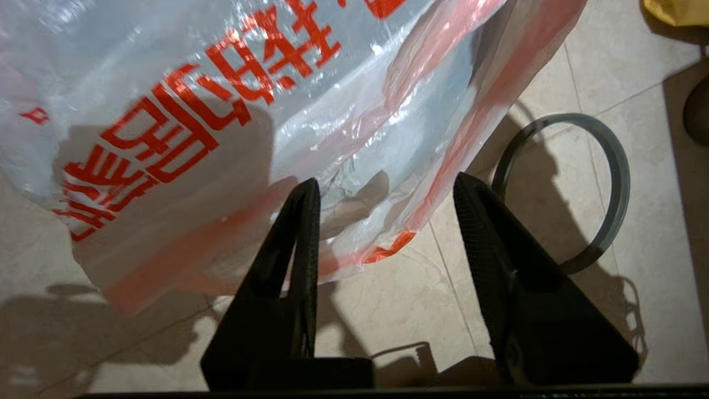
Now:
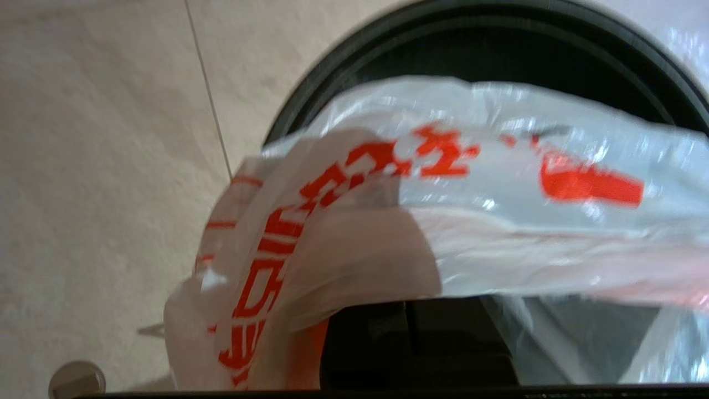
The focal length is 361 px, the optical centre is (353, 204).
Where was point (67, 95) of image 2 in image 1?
out of view
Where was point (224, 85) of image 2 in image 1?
out of view
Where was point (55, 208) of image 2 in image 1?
out of view
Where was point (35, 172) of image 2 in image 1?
out of view
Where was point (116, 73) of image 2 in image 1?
out of view
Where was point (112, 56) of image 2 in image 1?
out of view
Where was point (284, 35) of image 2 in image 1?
out of view
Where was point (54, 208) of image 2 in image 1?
out of view
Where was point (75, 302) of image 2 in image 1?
out of view
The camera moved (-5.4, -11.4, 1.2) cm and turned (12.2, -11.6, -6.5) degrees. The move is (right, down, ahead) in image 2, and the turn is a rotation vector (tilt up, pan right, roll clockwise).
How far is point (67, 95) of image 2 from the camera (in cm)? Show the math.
In image 1: out of view, so can't triangulate
Estimated depth ≈ 41.5 cm
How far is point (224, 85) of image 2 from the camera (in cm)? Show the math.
In image 1: out of view, so can't triangulate
Estimated depth ≈ 43.4 cm
